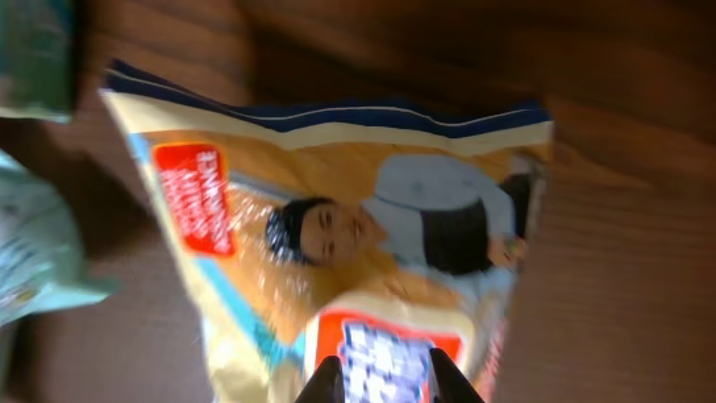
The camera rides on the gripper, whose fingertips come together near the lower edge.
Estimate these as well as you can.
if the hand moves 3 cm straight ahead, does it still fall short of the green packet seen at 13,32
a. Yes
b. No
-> a
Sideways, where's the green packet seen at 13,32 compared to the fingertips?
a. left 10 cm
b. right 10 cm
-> a
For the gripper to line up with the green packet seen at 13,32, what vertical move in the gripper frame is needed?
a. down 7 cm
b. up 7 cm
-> b
